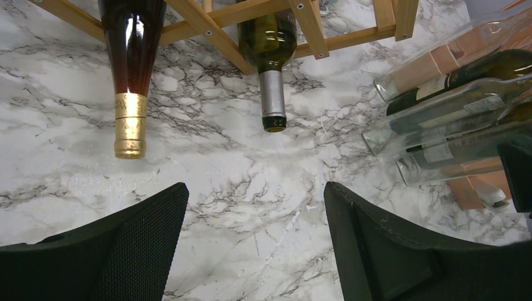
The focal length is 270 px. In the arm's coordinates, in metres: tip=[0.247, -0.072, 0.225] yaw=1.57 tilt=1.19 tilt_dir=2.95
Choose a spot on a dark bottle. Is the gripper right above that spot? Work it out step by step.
Dark bottle: pixel (507, 65)
Going straight down, the gripper lands at: (189, 211)
Gap right in the image ≈ 0.364 m
Gap up in the image ≈ 0.184 m
Image right, in the arm's axes = (cos(yaw), sin(yaw)) = (cos(1.57), sin(1.57)) = (0.001, 1.000)
Image up, in the arm's axes = (-sin(yaw), cos(yaw)) = (-1.000, 0.001)
Move = gap right × image right + gap up × image up = 0.364 × (0.001, 1.000) + 0.184 × (-1.000, 0.001) = (-0.184, 0.364) m
Target = tip + move = (0.247, -0.072) + (-0.184, 0.364) = (0.063, 0.292) m
Length of the move = √((-0.184)² + 0.364²) = 0.408 m
Lined up (within 0.02 m)? 0.408 ≥ 0.02, so no
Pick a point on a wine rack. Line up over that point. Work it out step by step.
Wine rack: pixel (204, 22)
Going straight down, the gripper lands at: (189, 211)
Gap right in the image ≈ -0.016 m (as if seen from straight overhead; perspective puts the point's pixel right of the landing spot)
Gap up in the image ≈ 0.188 m
Image right, in the arm's axes = (cos(yaw), sin(yaw)) = (cos(1.57), sin(1.57)) = (0.001, 1.000)
Image up, in the arm's axes = (-sin(yaw), cos(yaw)) = (-1.000, 0.001)
Move = gap right × image right + gap up × image up = -0.016 × (0.001, 1.000) + 0.188 × (-1.000, 0.001) = (-0.188, -0.016) m
Target = tip + move = (0.247, -0.072) + (-0.188, -0.016) = (0.059, -0.088) m
Length of the move = √((-0.188)² + (-0.016)²) = 0.189 m
Lined up before the move (within 0.02 m)? 0.189 ≥ 0.02, so no
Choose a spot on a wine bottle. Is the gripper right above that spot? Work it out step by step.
Wine bottle: pixel (132, 17)
Going straight down, the gripper lands at: (189, 211)
Gap right in the image ≈ -0.084 m
Gap up in the image ≈ 0.179 m
Image right, in the arm's axes = (cos(yaw), sin(yaw)) = (cos(1.57), sin(1.57)) = (0.001, 1.000)
Image up, in the arm's axes = (-sin(yaw), cos(yaw)) = (-1.000, 0.001)
Move = gap right × image right + gap up × image up = -0.084 × (0.001, 1.000) + 0.179 × (-1.000, 0.001) = (-0.179, -0.084) m
Target = tip + move = (0.247, -0.072) + (-0.179, -0.084) = (0.068, -0.156) m
Length of the move = √((-0.179)² + (-0.084)²) = 0.198 m
Lined up (within 0.02 m)? 0.198 ≥ 0.02, so no
